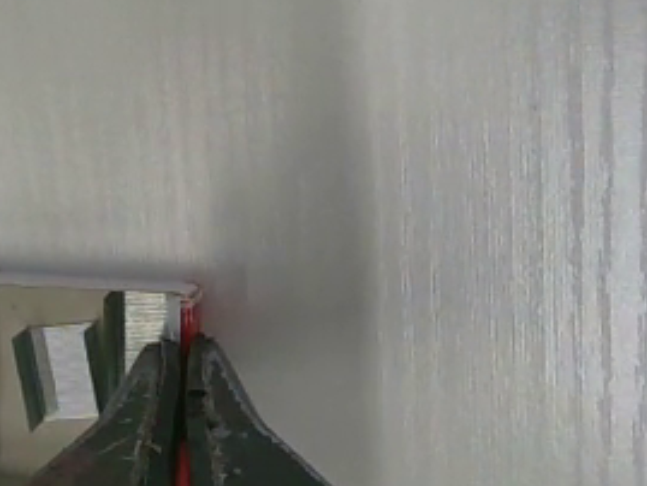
Question: which of point (39, 68) and point (277, 465) does the camera see from farther away
Answer: point (39, 68)

Question: What's the depth to point (566, 44)?
Answer: 5.4 in

Question: Measure point (277, 465) to point (248, 128), straight line.
Answer: 2.5 in

Question: Estimate the camera's range to point (248, 128).
Answer: 5.6 in

Question: What's the camera depth reading for point (58, 304)?
Answer: 5.7 in

